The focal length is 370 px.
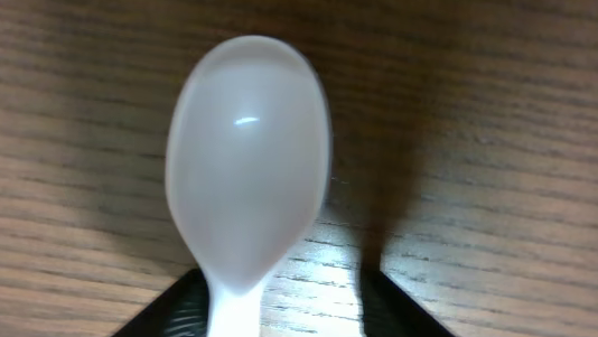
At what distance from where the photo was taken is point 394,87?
0.075 metres

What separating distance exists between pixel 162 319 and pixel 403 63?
6.7 cm

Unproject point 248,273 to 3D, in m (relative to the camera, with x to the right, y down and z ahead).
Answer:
(-0.012, 0.025, 0.087)

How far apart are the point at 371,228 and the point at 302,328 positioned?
3.8 centimetres

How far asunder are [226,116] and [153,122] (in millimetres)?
19

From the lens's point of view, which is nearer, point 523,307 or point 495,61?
point 495,61

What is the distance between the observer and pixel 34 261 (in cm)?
9.7

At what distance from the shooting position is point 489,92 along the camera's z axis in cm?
7.5

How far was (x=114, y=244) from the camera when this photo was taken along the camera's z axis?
0.094 meters

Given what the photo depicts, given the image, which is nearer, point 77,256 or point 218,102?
point 218,102

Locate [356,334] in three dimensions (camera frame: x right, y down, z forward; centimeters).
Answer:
(1.6, 4.7, 10.5)

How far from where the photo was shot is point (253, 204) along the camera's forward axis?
3.09 inches

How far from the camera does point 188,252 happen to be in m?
0.094

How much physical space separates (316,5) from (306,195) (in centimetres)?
3.8

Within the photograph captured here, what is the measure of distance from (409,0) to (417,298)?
74 mm

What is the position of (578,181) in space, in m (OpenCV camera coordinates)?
(0.063, 0.003, 0.084)

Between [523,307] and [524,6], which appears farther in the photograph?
[523,307]

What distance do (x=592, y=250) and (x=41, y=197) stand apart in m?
0.137

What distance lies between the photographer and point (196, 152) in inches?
2.92

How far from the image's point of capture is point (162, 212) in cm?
8.9

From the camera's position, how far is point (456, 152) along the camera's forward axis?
0.267ft
